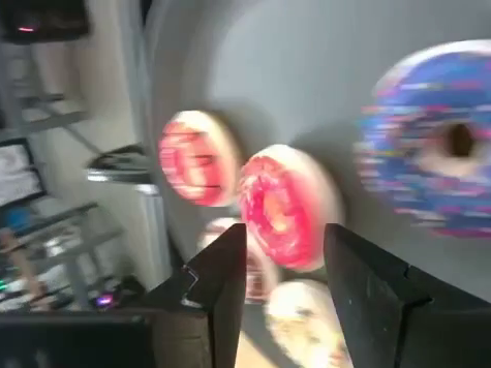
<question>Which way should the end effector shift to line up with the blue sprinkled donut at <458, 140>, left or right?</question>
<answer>right</answer>
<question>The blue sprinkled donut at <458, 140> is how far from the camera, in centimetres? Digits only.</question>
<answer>8.4</answer>
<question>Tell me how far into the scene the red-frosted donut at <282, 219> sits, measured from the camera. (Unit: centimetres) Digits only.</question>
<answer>12.2</answer>
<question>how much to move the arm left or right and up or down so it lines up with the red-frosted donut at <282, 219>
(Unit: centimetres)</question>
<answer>left: 0.2, up: 0.1</answer>
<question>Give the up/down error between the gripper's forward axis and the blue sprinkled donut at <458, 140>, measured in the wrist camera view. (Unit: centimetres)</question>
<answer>up: 3.7</answer>
